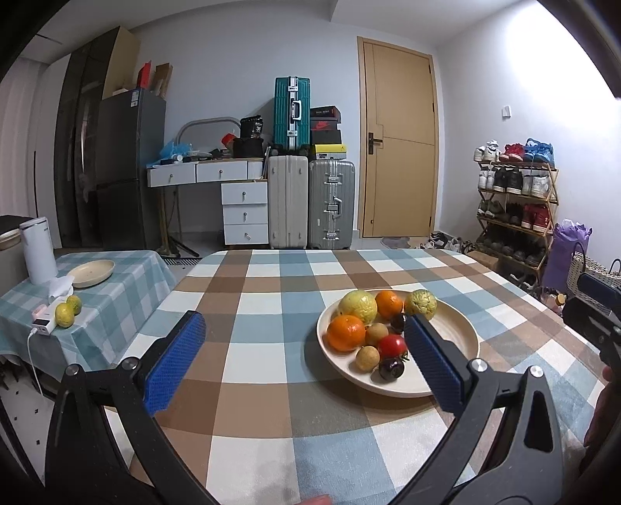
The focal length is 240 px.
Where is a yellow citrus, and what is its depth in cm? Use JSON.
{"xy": [357, 306], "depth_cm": 30.4}
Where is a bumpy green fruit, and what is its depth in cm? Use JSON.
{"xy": [419, 303], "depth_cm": 30.5}
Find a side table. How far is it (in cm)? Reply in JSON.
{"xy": [116, 295], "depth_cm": 53.6}
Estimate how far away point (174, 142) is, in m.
2.11
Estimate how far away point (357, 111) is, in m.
2.40
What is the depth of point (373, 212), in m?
2.73
